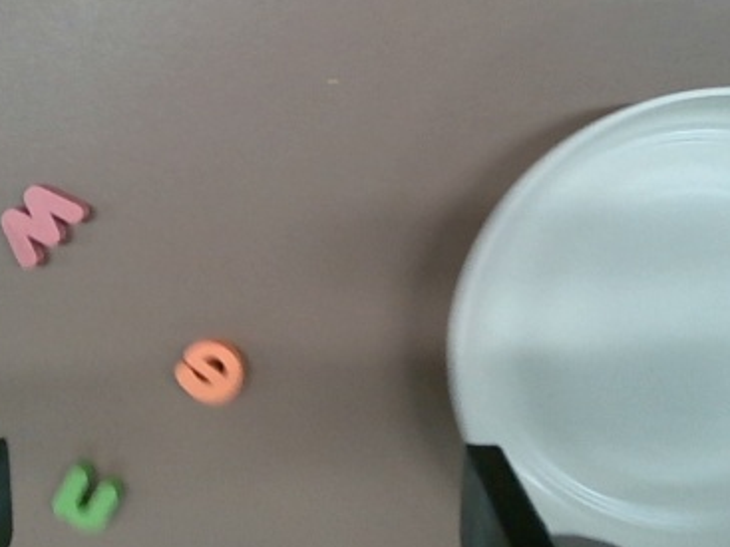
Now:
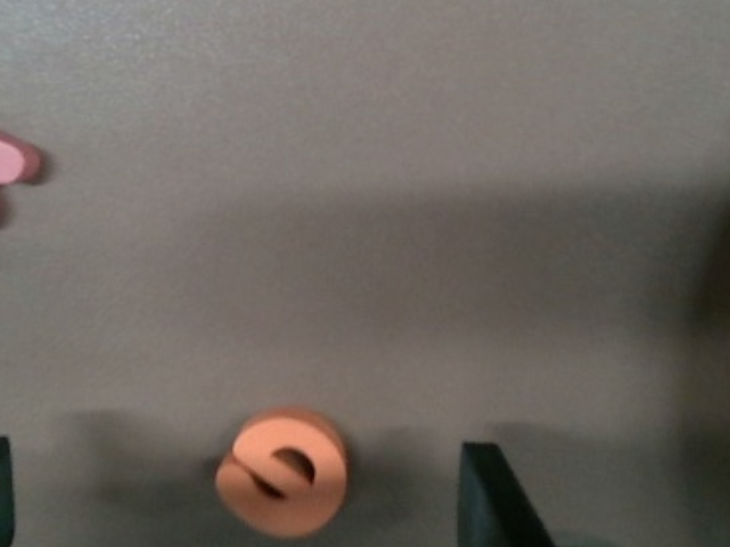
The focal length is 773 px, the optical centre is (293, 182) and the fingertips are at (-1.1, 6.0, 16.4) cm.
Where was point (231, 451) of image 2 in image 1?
[183, 359]
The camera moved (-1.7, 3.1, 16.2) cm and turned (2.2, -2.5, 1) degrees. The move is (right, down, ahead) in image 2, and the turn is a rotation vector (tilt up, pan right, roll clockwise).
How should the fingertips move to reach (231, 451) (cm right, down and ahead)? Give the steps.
Same point in image 1: (183, 359)
Lens distortion: small
Without the rotation = (183, 359) rotated by (-2.2, 2.5, -1) degrees = (220, 391)
Parallax in y = 391 - 451 = -60 px
Pixels from centre = 391 - 182 = 209 px
Depth = (focal length * move down - pixels from centre * move ahead) / parallax = (773 * 3.1 - 209 * 16.2) / (-60) = (2396.3 - 3385.8) / (-60) = -989.5 / (-60) = 16.5 cm
Right of the camera = (x - centre x) * depth / focal length = (231 - 293) * 16.5 / 773 = -1.3 cm
Down from the camera = (y - centre y) * depth / focal length = (451 - 182) * 16.5 / 773 = 5.7 cm
Offset = (right, down, depth) - fingertips = (-1.3, 5.7, 16.5) - (-1.1, 6.0, 16.4) = (-0.2, -0.3, 0.1) cm
Between the fingers? yes
